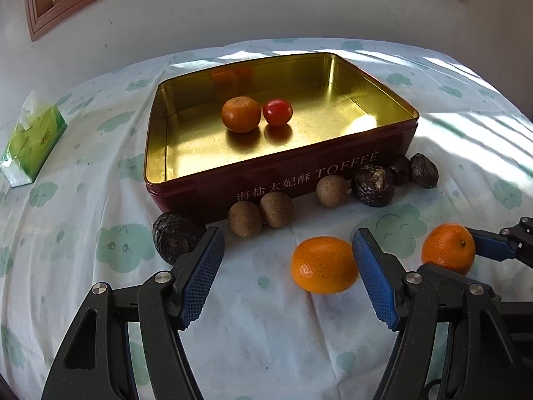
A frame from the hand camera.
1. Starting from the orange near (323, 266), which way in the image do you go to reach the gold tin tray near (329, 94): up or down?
up
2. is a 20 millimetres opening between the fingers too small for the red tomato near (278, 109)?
yes
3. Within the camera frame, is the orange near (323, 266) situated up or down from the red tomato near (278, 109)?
down
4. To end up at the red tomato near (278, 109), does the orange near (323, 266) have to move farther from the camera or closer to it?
farther
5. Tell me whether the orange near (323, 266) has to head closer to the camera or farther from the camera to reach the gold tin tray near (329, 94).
farther
